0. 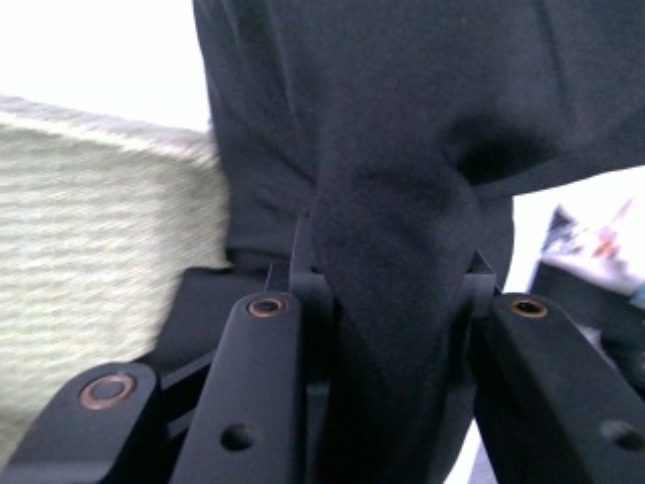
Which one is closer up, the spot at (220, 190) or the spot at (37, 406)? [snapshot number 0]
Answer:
The spot at (220, 190) sits closer.
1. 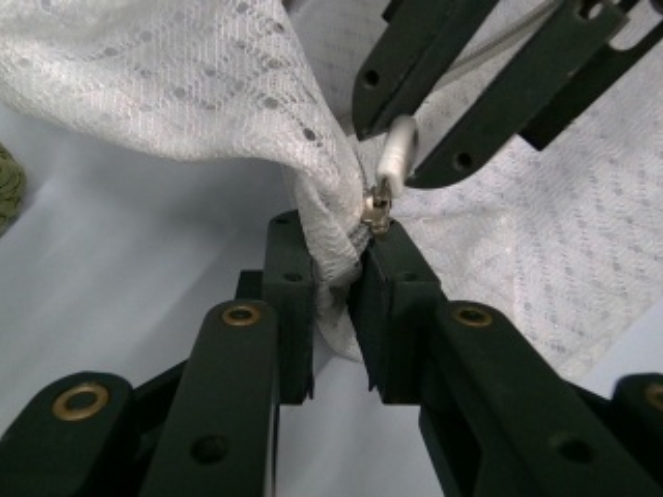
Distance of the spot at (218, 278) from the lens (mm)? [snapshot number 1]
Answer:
About 108 millimeters from the camera.
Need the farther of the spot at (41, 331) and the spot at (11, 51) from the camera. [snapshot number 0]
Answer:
The spot at (41, 331) is further away.
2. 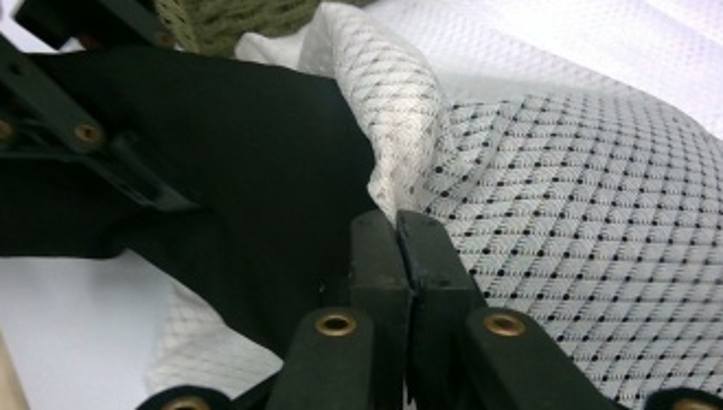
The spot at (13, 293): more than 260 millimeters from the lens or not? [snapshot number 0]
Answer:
yes
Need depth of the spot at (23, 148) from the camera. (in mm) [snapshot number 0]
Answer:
Its depth is about 324 millimeters.
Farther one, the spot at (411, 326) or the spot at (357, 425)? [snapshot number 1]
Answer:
I'd go with the spot at (357, 425).
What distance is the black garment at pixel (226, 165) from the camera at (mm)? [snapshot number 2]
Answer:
It's 161 millimeters away.
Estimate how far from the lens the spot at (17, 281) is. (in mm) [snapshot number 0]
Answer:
Maybe 351 millimeters.
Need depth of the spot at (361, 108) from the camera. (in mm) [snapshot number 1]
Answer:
Roughly 80 millimeters from the viewpoint.
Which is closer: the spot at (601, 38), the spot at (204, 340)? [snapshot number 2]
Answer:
The nearer one is the spot at (204, 340).
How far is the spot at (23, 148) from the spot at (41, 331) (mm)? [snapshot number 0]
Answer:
It comes to 144 millimeters.
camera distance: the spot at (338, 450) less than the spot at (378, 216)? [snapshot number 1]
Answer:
no
